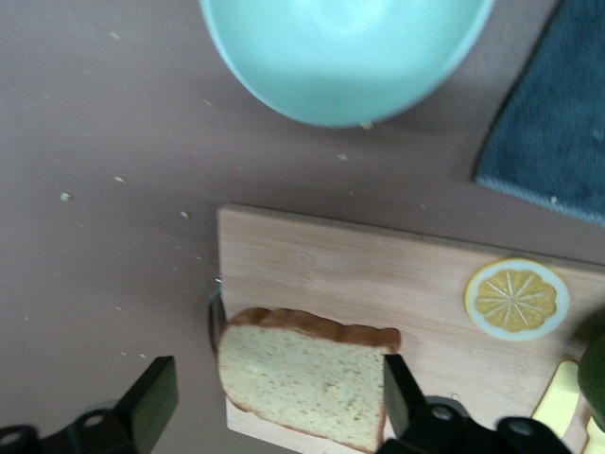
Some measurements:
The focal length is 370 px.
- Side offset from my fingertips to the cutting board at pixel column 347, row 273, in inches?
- Right 1.7 inches.
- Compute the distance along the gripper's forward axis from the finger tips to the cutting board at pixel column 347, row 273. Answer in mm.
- ~100 millimetres.
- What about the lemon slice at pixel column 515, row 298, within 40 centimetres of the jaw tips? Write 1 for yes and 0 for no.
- 1
